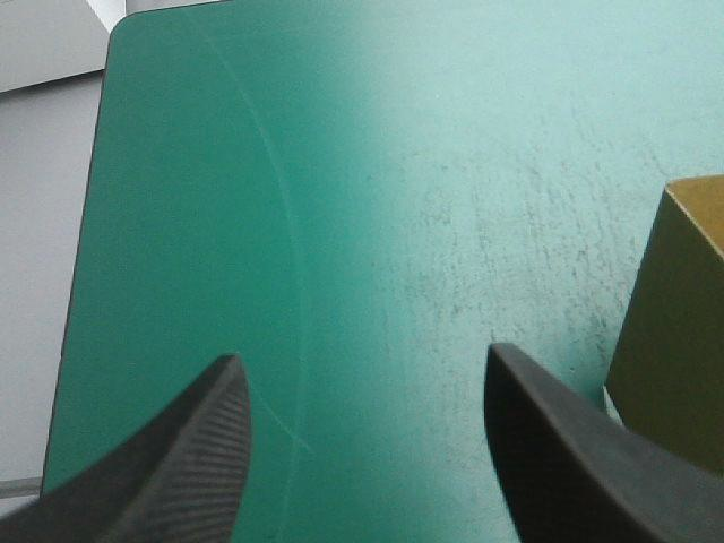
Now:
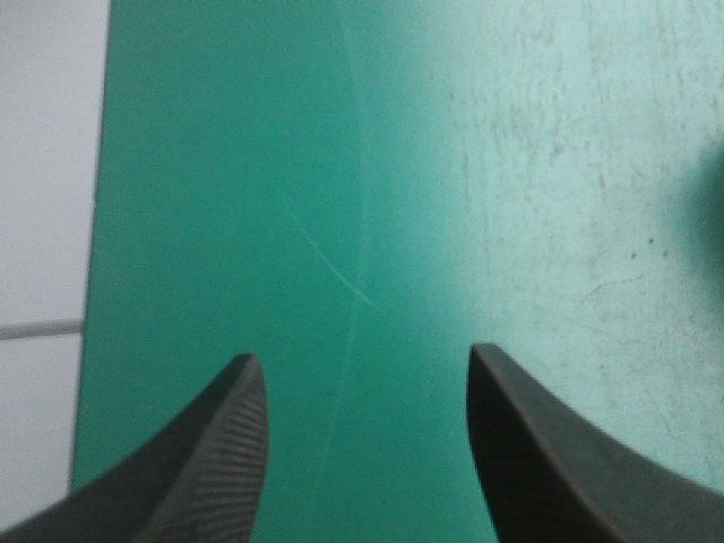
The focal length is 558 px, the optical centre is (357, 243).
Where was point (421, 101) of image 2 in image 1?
[347, 268]
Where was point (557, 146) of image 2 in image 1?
[456, 306]
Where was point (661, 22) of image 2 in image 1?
[529, 210]
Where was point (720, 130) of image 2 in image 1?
[580, 294]
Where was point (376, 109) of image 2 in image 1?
[310, 275]
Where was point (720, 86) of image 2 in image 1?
[577, 260]
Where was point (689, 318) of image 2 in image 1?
hidden
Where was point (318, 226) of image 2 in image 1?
[259, 377]
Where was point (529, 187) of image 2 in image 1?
[437, 340]
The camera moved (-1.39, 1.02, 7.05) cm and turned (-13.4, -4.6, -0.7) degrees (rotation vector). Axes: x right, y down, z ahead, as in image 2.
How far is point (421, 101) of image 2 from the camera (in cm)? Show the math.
Match in image 1: (347, 268)
Lens distortion: small
Without the rotation = (347, 268) rotated by (13.4, 4.6, 0.7) degrees = (393, 136)
Parallax in y = 136 − 101 = 35 px
Pixels from centre = 136 − 243 = -107 px
Depth = (focal length × move down − pixels from centre × move ahead) / parallax = (558 × 1.02 − (-107) × 7.05) / 35 = (569.16 − (-754.35)) / 35 = 1323.51 / 35 = 37.8 cm
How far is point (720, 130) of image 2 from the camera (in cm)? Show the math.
Match in image 1: (580, 294)
Lens distortion: small
Without the rotation = (580, 294) rotated by (13.4, 4.6, 0.7) degrees = (636, 165)
Parallax in x = 636 − 720 = -84 px
Pixels from centre = 636 − 357 = 279 px
Depth = (focal length × move right − pixels from centre × move ahead) / parallax = (558 × (-1.39) − 279 × 7.05) / (-84) = (-775.62 − 1966.95) / (-84) = -2742.57 / (-84) = 32.6 cm
